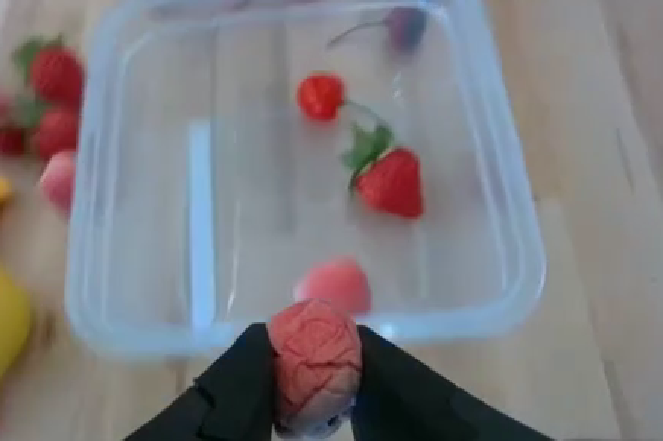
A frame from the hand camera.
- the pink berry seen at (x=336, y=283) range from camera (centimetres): 21.2
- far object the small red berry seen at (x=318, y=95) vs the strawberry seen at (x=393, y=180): small red berry
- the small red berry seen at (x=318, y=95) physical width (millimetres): 24
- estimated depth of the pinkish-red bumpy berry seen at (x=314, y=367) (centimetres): 9.1
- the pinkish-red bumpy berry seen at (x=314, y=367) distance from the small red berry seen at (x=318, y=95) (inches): 7.9
